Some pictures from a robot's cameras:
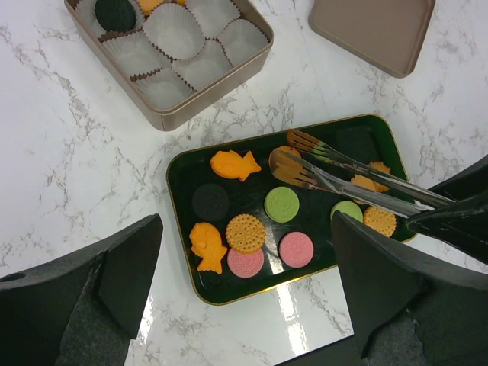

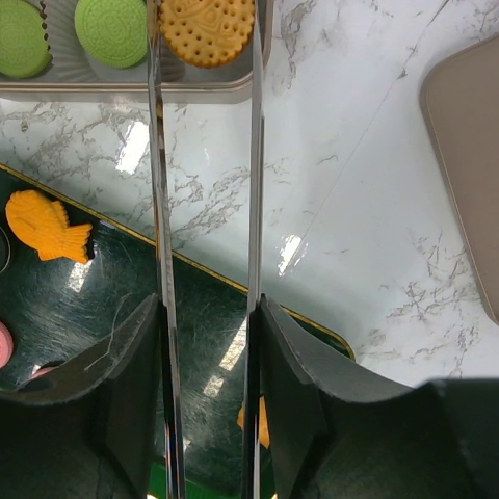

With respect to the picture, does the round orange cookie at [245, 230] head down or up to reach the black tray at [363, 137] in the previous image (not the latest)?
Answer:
Up.
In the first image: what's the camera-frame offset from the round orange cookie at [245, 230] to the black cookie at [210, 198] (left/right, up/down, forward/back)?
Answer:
41 millimeters left / 38 millimeters up / 1 millimeter forward.
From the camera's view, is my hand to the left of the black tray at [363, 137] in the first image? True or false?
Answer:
True.
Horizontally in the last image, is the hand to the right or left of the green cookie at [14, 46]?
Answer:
Right.
